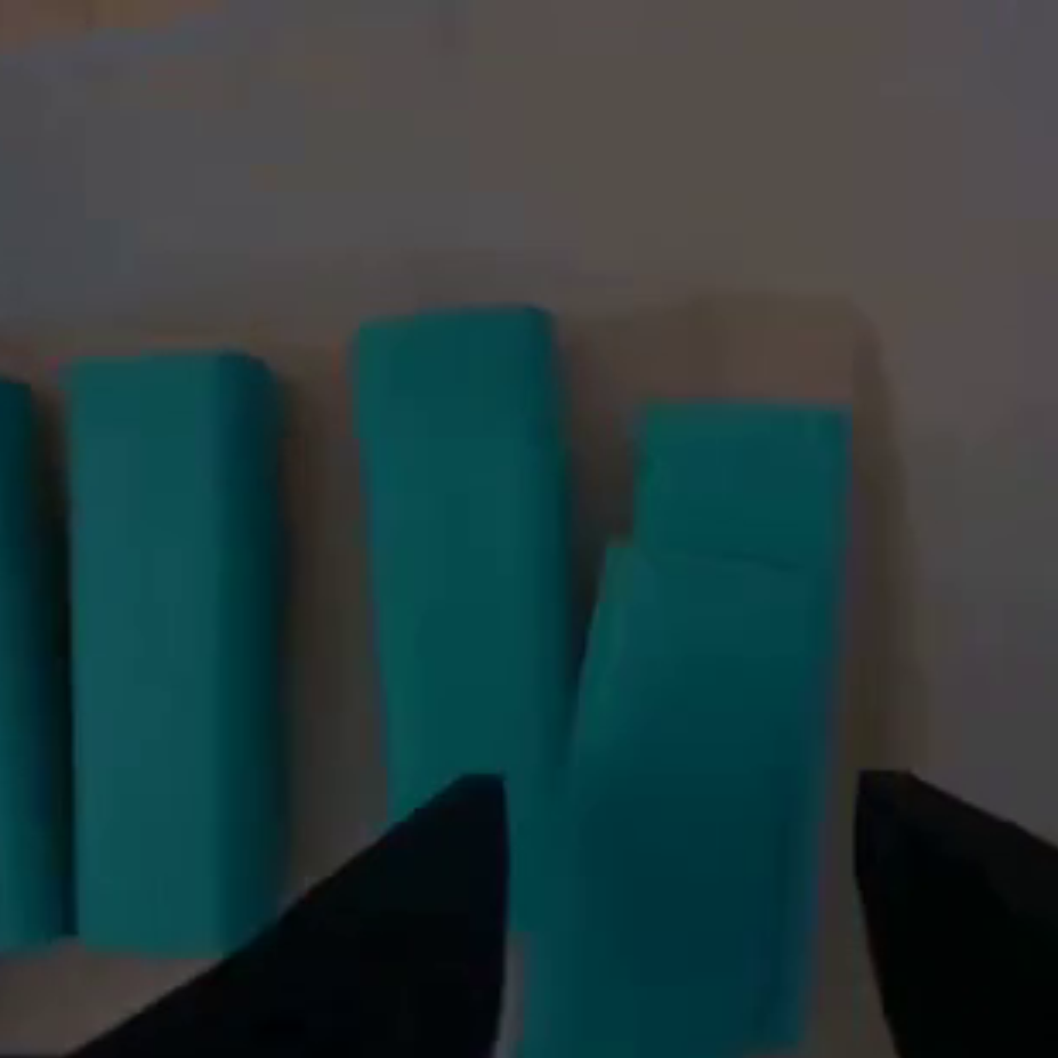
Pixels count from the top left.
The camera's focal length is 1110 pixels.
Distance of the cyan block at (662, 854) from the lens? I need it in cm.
12.2 cm.
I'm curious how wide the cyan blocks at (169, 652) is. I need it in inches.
1.0 in.
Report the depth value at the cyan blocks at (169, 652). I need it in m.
0.136 m.
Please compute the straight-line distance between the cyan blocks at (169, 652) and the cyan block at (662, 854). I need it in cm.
6.5 cm.
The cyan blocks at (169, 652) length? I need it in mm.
74 mm.
